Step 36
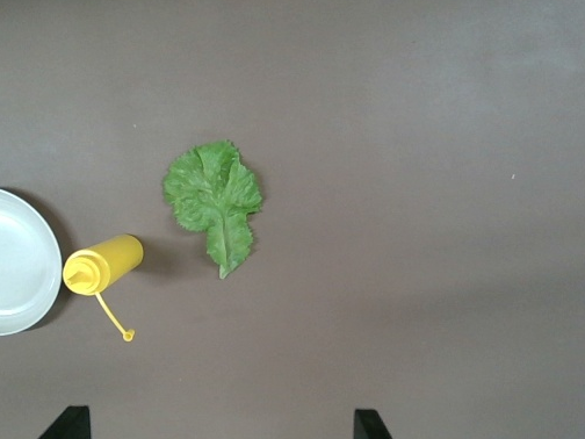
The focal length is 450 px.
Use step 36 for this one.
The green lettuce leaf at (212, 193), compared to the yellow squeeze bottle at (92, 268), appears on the right side in the image.
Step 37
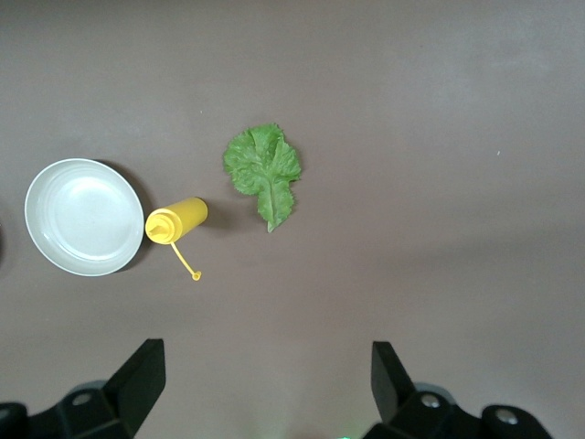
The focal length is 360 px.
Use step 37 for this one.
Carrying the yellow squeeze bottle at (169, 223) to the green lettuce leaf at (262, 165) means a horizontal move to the right in the frame.
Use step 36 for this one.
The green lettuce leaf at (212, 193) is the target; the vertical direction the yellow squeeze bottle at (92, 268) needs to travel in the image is up.
